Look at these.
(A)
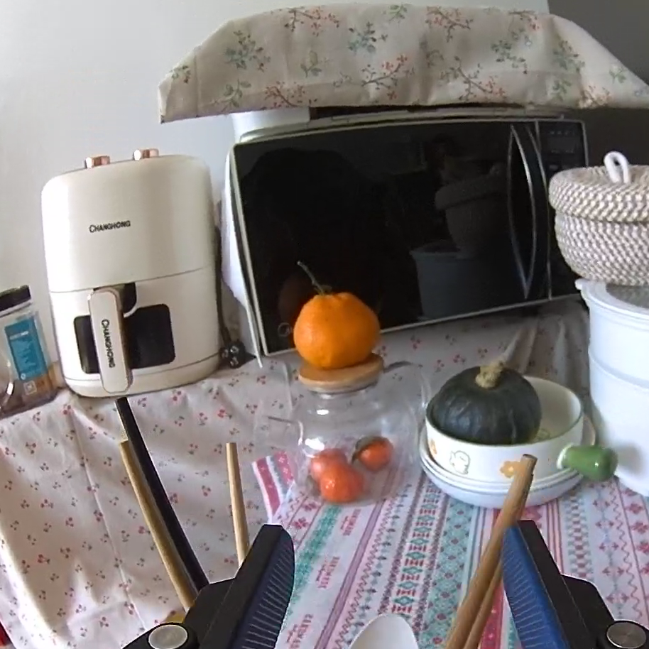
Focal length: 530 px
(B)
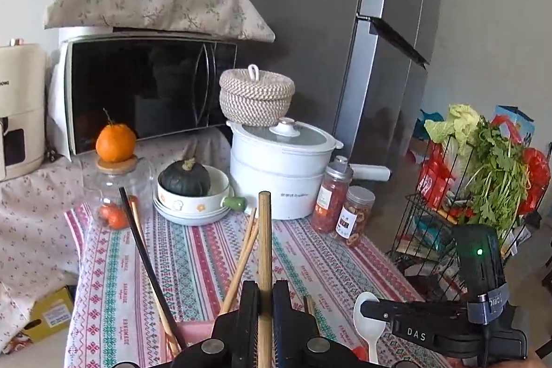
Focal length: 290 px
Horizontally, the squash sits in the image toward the left.
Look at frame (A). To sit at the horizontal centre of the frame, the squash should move left.
